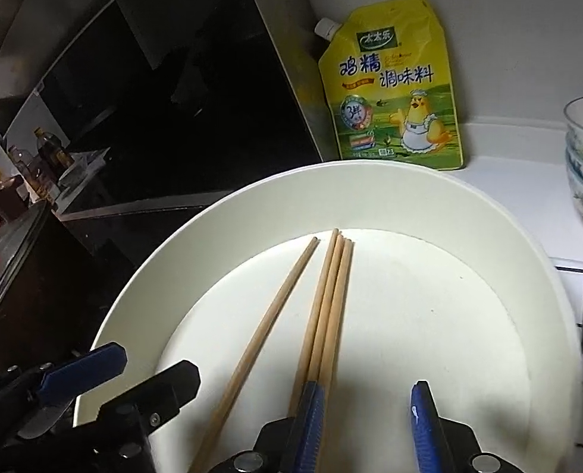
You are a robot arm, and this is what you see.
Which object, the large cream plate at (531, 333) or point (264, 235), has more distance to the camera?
Depth comparison of the large cream plate at (531, 333) and point (264, 235): the farther is point (264, 235).
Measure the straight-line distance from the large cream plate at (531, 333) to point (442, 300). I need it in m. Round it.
As the crow flies, the large cream plate at (531, 333) to point (442, 300) is 0.06 meters.
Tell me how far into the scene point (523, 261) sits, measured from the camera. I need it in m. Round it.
Seen from the camera, point (523, 261) lies at a depth of 0.15 meters.
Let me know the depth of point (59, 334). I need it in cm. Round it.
Point (59, 334) is at a depth of 28 centimeters.
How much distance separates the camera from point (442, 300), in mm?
The distance between the lens and point (442, 300) is 206 millimeters.
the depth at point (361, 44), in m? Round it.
Along the camera's viewing axis, point (361, 44) is 0.31 meters out.
